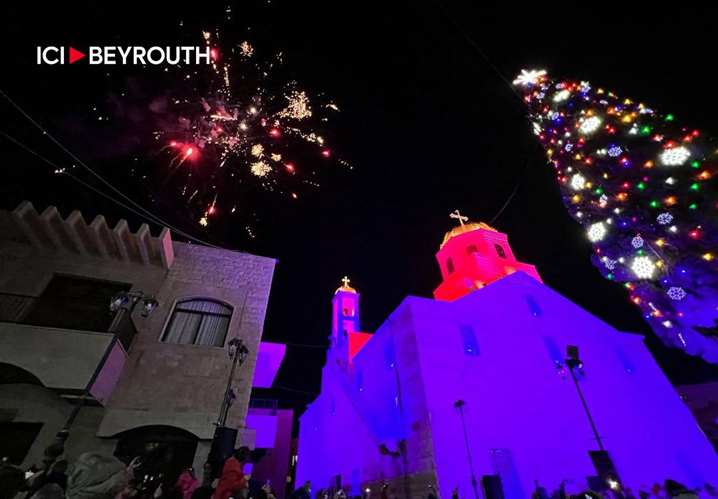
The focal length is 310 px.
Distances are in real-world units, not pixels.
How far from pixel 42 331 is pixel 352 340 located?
25782 millimetres

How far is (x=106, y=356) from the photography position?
8.30 meters

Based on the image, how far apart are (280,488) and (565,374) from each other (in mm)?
22143

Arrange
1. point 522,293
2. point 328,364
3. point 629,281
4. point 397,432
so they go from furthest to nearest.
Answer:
point 328,364 → point 522,293 → point 397,432 → point 629,281

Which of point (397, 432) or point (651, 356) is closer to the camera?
point (397, 432)

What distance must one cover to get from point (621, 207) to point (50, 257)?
21.2 meters

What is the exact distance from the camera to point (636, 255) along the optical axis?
1188cm

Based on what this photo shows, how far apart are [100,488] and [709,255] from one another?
15.1 m

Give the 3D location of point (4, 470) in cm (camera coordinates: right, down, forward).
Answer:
(-360, 225, 317)

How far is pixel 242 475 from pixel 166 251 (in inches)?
399

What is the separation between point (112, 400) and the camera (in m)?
9.50

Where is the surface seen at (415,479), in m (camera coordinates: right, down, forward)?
(2.66, 10.74, 14.60)

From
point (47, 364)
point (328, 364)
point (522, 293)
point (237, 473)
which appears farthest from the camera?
point (328, 364)

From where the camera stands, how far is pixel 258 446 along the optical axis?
22.4m

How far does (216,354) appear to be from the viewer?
434 inches

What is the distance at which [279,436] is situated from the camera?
26.2 m

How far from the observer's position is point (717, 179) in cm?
952

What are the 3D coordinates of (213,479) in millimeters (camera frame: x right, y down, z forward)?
(-3385, 5352, 7277)

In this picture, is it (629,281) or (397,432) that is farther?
(397,432)

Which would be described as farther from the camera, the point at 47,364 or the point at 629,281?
the point at 629,281

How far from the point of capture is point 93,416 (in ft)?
29.8

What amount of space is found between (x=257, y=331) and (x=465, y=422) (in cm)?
1115

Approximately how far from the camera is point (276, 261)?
1422 centimetres
